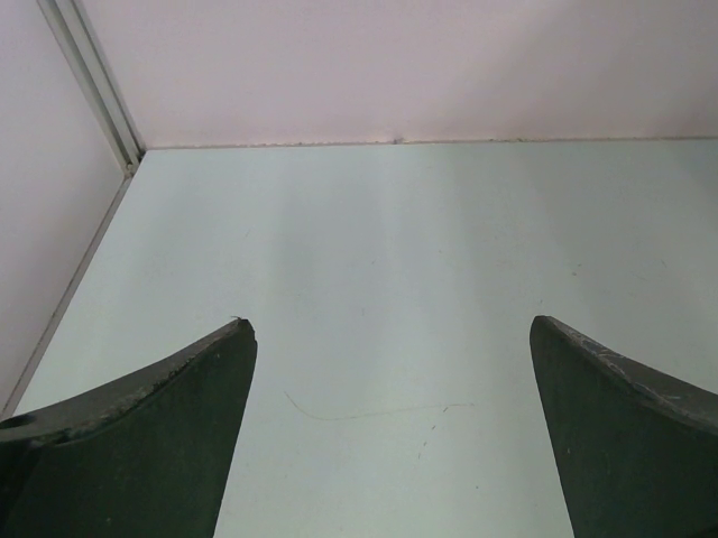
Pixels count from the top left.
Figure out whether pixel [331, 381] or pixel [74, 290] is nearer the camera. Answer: Between pixel [74, 290] and pixel [331, 381], the one that comes first in depth is pixel [331, 381].
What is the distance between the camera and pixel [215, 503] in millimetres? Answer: By my estimate, pixel [215, 503] is 121 mm from the camera.
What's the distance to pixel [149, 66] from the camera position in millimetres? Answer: From the lens, pixel [149, 66] is about 626 mm away.
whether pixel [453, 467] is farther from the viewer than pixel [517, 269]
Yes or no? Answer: No
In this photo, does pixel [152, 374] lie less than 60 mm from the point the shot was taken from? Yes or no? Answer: No
